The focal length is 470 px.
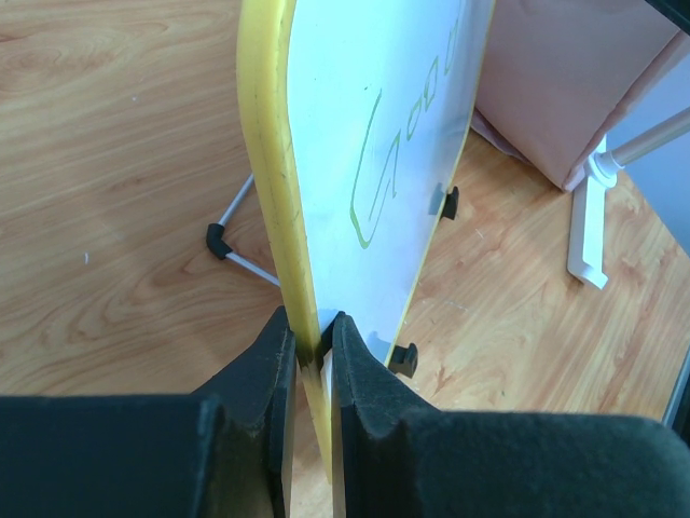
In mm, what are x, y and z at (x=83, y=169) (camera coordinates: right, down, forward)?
(-163, -56, 279)

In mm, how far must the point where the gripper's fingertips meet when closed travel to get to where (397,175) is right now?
65

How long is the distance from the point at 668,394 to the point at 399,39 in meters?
0.559

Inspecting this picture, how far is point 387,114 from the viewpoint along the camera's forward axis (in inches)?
5.48

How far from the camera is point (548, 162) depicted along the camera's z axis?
495 millimetres

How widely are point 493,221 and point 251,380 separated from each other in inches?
17.04

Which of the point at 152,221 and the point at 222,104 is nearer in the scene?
the point at 152,221

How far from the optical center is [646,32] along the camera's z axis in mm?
351

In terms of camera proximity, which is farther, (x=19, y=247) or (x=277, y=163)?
(x=19, y=247)

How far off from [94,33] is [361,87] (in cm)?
30.3

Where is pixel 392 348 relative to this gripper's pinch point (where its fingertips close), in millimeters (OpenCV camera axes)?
(41, 38, 158)

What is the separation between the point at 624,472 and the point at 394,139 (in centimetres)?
13.4

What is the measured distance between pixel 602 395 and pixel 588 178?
0.260m

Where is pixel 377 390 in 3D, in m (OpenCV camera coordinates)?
(0.006, 0.024, 0.084)

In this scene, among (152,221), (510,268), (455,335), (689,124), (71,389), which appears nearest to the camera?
(71,389)

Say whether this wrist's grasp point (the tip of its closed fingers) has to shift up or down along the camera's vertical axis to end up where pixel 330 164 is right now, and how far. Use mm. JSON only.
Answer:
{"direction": "up", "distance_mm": 41}

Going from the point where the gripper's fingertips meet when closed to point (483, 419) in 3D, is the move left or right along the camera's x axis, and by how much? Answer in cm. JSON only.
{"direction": "right", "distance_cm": 2.0}

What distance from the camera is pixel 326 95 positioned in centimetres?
9.2

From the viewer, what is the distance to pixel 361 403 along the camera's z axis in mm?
78

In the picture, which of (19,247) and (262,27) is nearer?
(262,27)

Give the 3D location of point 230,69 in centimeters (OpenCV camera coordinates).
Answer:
(-9.4, -15.4, 37.3)

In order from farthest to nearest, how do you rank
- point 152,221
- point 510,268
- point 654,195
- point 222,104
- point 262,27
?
point 654,195
point 510,268
point 222,104
point 152,221
point 262,27

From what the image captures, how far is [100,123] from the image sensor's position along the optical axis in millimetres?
297

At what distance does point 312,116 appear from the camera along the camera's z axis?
0.285ft

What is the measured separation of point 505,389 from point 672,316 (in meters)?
0.340

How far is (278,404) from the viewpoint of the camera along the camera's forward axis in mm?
76

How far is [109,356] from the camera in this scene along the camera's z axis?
0.248 metres
